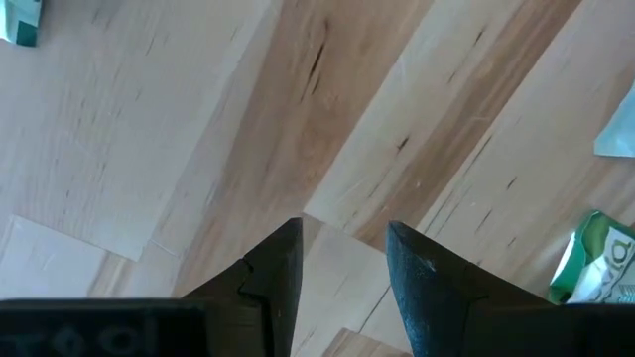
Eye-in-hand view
Where along the depth axis is the spot at pixel (353, 297), counting from the camera? About 13.7 cm from the camera.
At what distance from the camera does the spot at pixel (246, 88) appear? Close to 10.4 cm.
Tell me the distance from the viewpoint to the spot at pixel (305, 19). The camera is 10.0 cm from the spot at pixel (305, 19).
How far from the camera would you say the spot at pixel (124, 212) is? The camera is 11.3 cm from the spot at pixel (124, 212).
